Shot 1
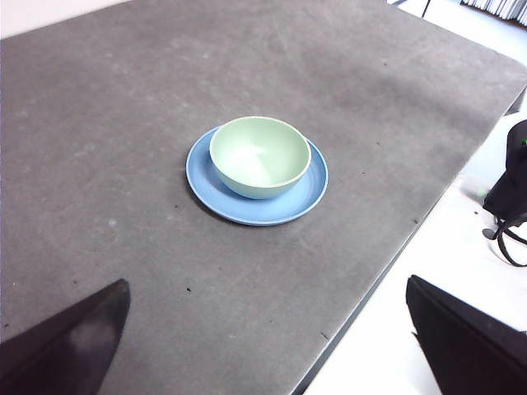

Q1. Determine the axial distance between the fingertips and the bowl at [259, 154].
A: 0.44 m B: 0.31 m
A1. A

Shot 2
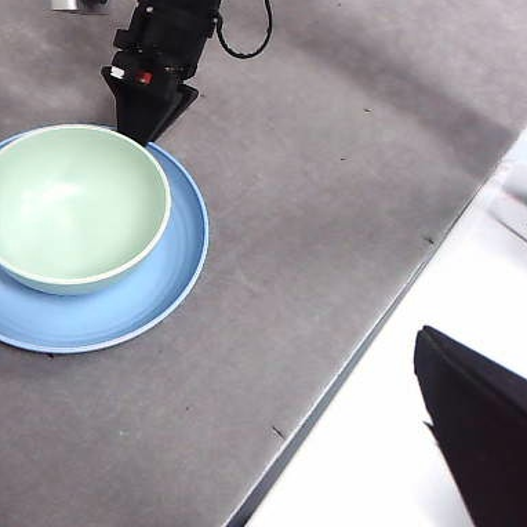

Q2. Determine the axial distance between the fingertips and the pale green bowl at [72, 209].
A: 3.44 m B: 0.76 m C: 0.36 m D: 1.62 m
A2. C

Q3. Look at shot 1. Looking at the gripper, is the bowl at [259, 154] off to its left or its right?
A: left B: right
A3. A

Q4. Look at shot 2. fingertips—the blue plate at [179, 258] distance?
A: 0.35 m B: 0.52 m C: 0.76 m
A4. A

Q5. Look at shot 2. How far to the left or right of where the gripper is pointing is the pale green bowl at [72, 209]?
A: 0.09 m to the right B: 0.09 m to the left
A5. B

